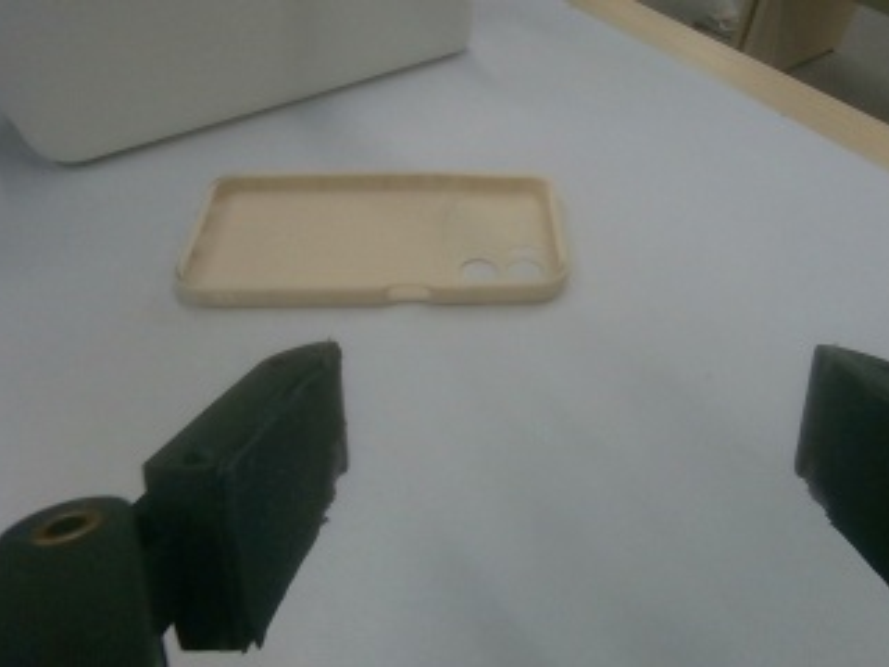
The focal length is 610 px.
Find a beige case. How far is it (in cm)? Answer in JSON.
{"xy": [379, 234], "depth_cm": 28.8}
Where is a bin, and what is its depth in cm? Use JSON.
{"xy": [212, 62], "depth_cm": 31.1}
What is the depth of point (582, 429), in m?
0.227
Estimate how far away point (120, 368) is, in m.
0.232
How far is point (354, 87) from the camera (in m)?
0.375
